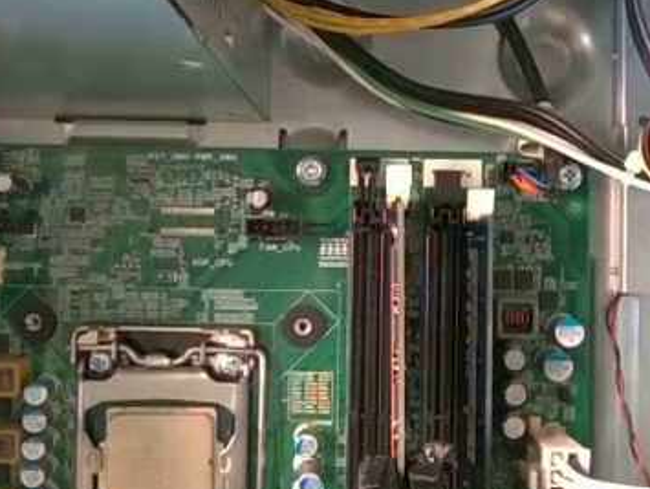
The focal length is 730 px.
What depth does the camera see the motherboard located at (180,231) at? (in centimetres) Maybe 20.6 cm.
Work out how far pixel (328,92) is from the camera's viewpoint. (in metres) Its depth is about 0.213 m.
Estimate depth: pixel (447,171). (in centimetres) 19.1 cm.
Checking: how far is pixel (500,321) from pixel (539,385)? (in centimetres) I get 2.0 cm.
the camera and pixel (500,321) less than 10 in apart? Yes.
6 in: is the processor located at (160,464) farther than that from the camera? Yes.
